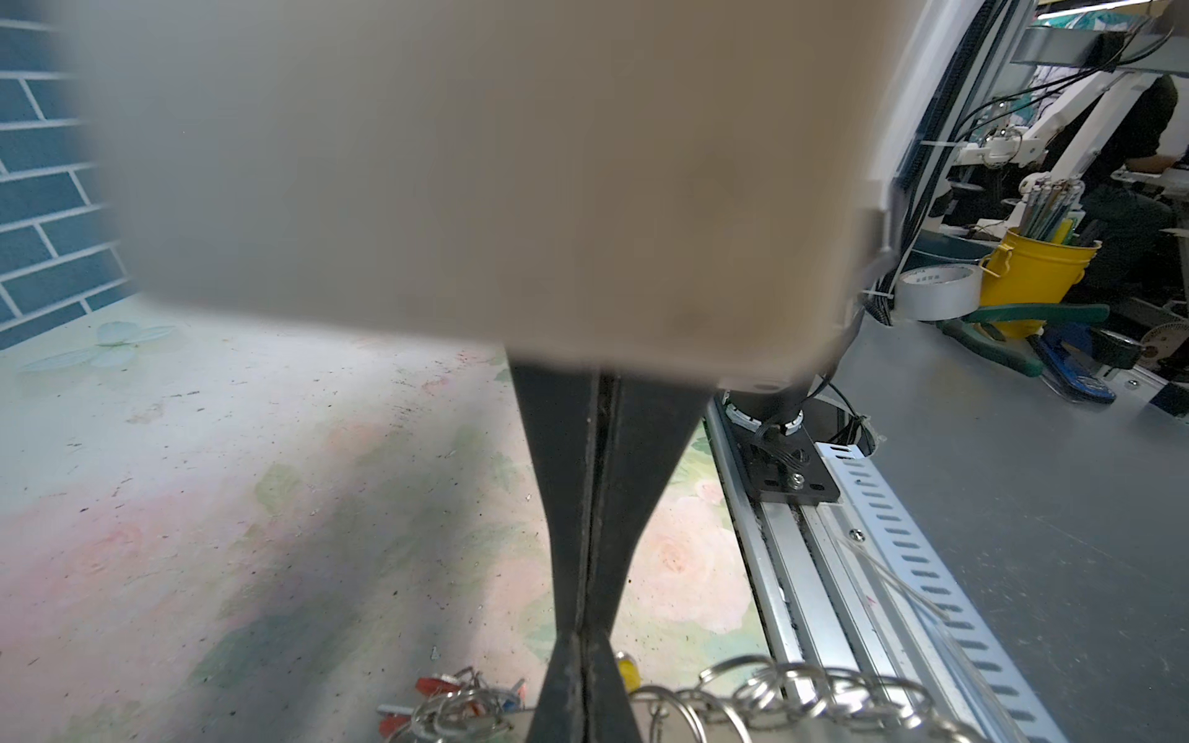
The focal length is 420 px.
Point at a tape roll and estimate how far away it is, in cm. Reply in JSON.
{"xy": [935, 290], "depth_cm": 56.4}
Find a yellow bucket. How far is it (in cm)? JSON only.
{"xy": [1034, 269], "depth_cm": 53.3}
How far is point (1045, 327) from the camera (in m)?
0.553
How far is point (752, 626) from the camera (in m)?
0.244
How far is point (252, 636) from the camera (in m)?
0.225
